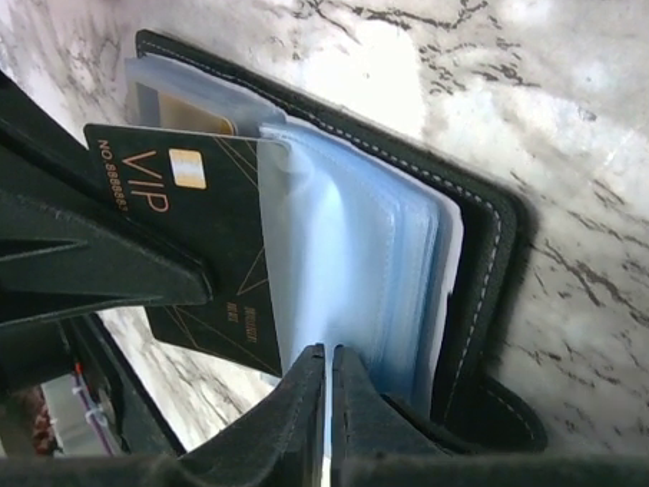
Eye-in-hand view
the surface at (x=272, y=227) depth (from camera): 149mm
lens-to-surface at (x=46, y=23) distance: 310mm
the surface at (x=586, y=381) z distance from camera: 98mm
